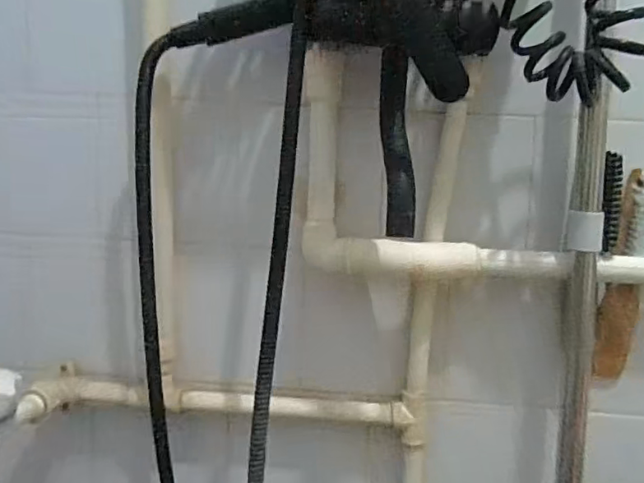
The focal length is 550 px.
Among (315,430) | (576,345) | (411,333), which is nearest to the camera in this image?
(576,345)

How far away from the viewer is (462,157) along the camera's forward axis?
0.530 m

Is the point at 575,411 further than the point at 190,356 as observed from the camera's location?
No

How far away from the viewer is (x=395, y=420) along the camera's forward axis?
1.883ft

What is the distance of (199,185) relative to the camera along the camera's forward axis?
578 mm

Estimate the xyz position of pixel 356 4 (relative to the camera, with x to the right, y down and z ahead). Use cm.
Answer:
(3.0, -20.5, 45.2)

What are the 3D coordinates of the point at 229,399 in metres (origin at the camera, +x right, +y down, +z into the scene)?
(-0.093, 0.162, 0.606)

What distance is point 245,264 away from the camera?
1.949 feet

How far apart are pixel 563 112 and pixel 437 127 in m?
0.127

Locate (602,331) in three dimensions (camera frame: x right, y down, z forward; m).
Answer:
(0.283, 0.090, 0.547)

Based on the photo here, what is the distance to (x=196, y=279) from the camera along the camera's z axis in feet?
1.947

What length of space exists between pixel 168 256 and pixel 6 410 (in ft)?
0.612

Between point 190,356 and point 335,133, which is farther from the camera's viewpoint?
point 190,356

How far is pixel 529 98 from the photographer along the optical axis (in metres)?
0.516

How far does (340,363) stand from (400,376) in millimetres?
64

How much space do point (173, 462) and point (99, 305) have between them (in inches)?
7.27

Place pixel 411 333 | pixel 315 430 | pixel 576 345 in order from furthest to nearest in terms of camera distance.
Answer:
pixel 315 430 > pixel 411 333 > pixel 576 345

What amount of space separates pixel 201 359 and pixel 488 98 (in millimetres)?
397

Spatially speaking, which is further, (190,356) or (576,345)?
(190,356)

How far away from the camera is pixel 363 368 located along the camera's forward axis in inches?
23.33

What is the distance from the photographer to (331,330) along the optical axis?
597 millimetres

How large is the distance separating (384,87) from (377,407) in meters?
0.324

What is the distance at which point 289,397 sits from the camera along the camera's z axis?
1.996 ft
